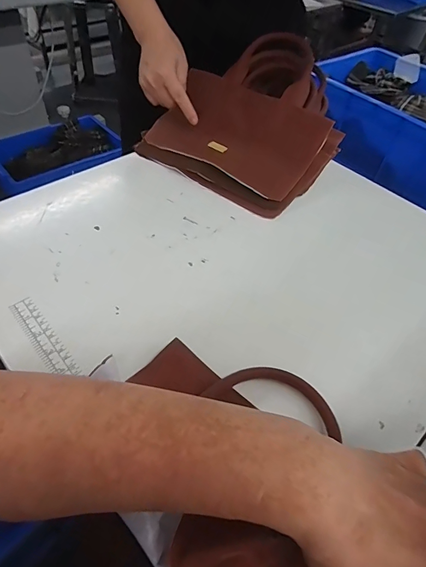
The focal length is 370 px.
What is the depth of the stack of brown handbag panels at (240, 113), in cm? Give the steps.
Edge pixels: (309, 44), (205, 187)
Physical size ~ 26.7 cm
Size in the image = sqrt((309 - 205)**2 + (187 - 44)**2) = 177 px
Distance = focal length * physical size / size in the image = 370 * 26.7 / 177 = 55.8 cm
